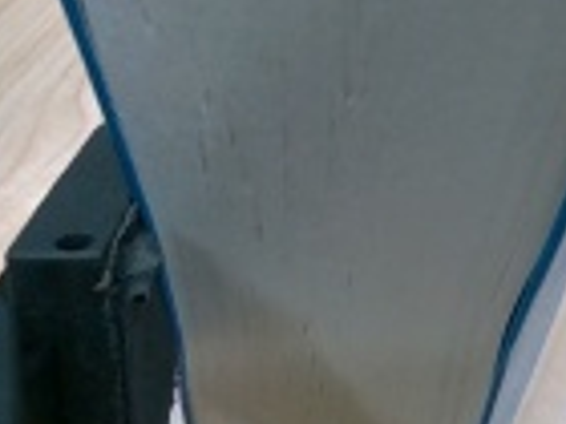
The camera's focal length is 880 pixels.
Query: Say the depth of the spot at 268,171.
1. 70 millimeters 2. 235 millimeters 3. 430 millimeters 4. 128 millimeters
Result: 1
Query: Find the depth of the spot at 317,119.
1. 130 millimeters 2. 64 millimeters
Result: 2
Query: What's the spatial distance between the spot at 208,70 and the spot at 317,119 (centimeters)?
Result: 0.9 centimeters
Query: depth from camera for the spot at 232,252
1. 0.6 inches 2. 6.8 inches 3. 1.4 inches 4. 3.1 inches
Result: 4
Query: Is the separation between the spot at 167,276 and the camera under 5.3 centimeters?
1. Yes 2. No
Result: 2
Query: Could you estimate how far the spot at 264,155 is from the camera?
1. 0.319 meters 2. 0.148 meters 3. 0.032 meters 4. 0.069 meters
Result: 4
